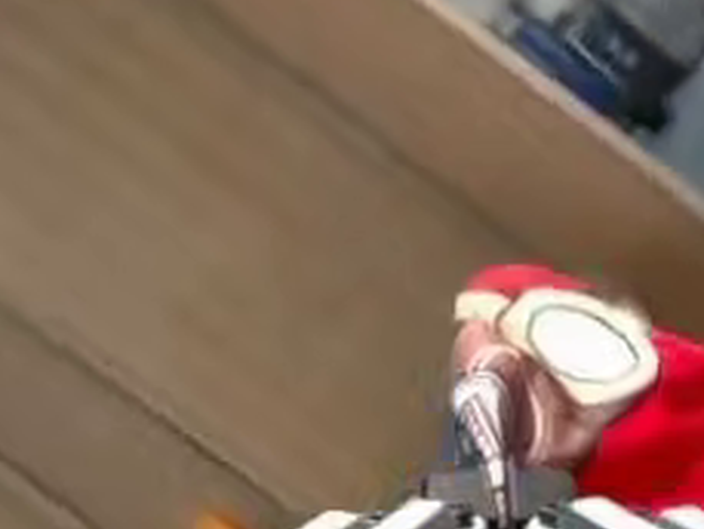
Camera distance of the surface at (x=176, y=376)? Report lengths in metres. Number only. 1.45
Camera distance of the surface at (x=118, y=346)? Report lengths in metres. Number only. 1.44
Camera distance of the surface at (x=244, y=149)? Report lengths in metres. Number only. 1.42
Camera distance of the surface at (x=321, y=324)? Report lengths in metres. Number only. 1.44
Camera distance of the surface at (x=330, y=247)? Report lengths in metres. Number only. 1.43
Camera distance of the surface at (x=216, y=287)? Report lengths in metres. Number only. 1.44
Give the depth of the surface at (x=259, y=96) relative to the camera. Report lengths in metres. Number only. 1.41
